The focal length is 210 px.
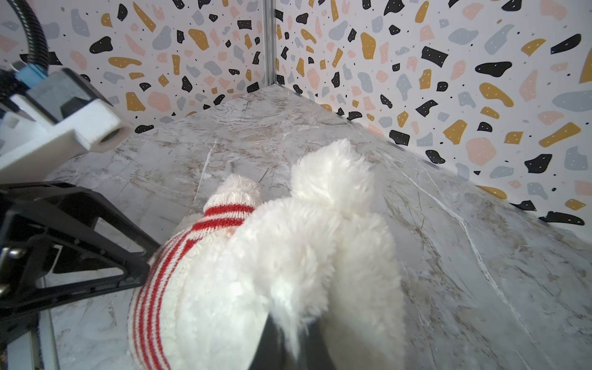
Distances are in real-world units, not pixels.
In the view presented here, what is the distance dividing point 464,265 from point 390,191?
171mm

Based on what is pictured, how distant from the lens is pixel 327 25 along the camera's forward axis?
0.591 metres

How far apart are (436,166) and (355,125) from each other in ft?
0.791

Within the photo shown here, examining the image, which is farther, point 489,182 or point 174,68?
point 174,68

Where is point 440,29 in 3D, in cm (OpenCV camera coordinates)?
(30.9, -29.7, 43.2)

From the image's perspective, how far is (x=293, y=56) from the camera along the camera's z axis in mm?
723

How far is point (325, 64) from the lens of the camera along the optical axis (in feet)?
2.141

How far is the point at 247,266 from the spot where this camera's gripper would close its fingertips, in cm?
2.4

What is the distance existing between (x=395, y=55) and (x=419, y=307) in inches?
20.05

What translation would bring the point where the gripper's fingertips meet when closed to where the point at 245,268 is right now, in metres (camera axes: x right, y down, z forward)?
(-0.021, -0.012, 0.005)

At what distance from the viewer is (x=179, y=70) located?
2.013ft

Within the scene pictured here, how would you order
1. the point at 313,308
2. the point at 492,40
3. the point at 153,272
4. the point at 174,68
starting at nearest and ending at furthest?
the point at 313,308, the point at 153,272, the point at 492,40, the point at 174,68

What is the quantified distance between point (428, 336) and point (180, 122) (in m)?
0.692

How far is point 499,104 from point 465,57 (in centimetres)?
11.2

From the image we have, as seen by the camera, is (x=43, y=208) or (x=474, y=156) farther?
(x=474, y=156)

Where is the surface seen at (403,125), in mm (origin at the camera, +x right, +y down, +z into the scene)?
(306, -147, 568)

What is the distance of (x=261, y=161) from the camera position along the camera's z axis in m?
0.501

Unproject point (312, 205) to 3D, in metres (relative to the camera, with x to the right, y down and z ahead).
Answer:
(0.011, 0.010, 0.101)

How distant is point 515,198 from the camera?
1.516 ft

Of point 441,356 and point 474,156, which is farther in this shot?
point 474,156

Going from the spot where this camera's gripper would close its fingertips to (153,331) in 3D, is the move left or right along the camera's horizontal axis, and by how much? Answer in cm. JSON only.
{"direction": "left", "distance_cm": 9.2}

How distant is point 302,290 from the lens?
74 mm

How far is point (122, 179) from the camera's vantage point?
446mm

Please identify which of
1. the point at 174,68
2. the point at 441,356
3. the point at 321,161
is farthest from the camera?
the point at 174,68

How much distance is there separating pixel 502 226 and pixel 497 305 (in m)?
0.167

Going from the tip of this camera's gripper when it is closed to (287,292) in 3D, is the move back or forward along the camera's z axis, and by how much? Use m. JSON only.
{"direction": "back", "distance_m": 0.019}

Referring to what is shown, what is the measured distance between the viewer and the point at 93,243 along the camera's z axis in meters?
0.139
